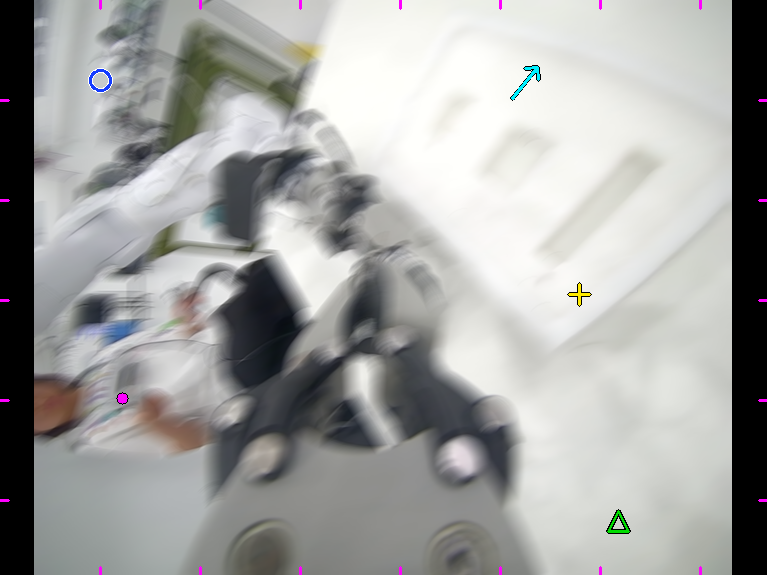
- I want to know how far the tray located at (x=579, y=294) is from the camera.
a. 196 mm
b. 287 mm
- a.
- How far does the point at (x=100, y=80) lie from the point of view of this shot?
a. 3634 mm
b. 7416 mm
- a.
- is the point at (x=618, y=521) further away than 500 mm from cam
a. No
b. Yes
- a.
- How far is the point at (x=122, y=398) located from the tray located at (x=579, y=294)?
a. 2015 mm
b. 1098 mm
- b.
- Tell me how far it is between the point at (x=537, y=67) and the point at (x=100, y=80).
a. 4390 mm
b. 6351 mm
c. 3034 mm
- b.
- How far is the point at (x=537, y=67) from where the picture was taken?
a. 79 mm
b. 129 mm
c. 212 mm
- c.
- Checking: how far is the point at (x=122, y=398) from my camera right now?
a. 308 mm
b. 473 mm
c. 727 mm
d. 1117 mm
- c.
